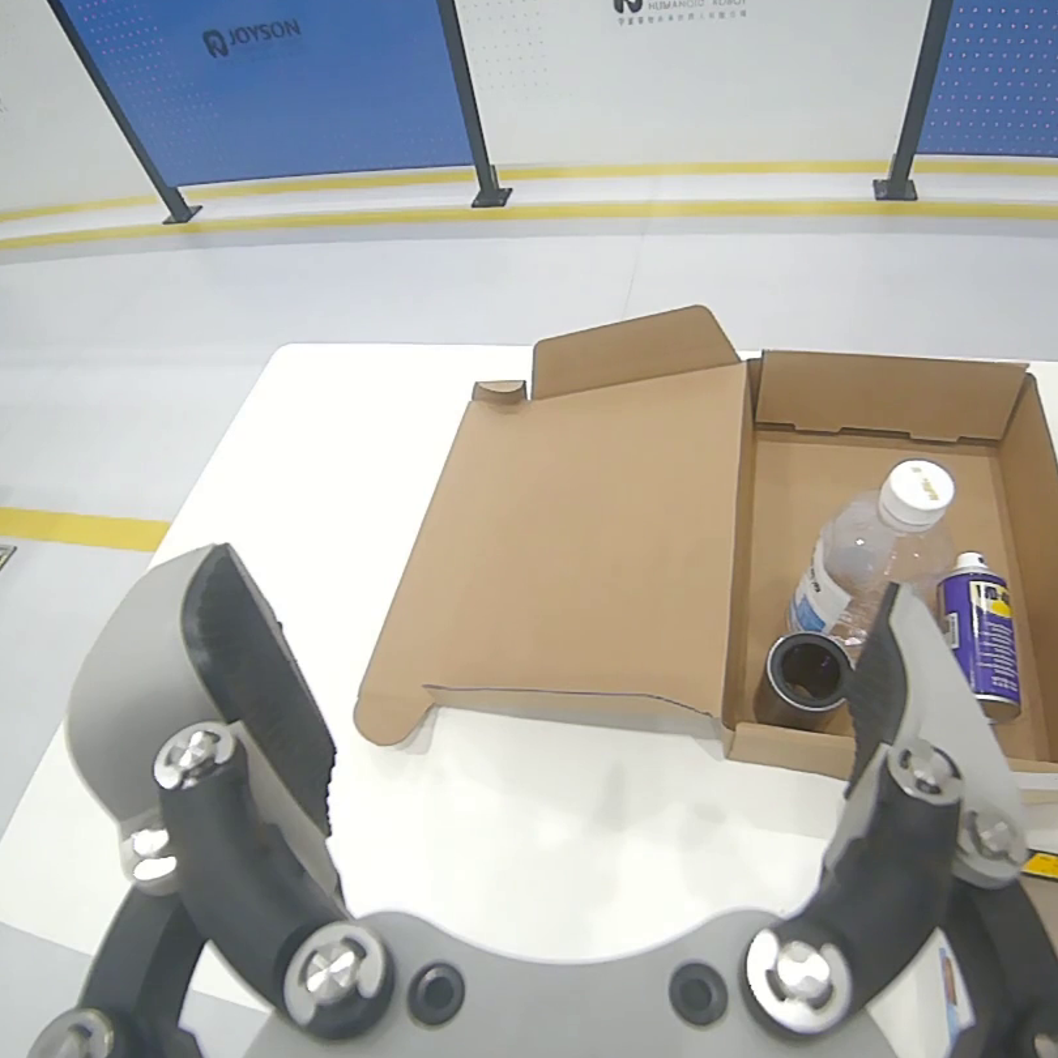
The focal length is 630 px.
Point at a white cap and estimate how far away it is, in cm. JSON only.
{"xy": [920, 489], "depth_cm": 29.2}
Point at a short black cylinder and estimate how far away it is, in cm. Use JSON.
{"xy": [803, 685], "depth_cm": 37.8}
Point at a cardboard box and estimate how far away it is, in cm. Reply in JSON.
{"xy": [623, 523], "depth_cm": 47.2}
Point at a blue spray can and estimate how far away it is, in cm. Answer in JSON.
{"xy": [977, 613], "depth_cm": 39.9}
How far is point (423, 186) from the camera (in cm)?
251.4
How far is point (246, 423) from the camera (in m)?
0.66
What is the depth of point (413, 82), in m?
2.18
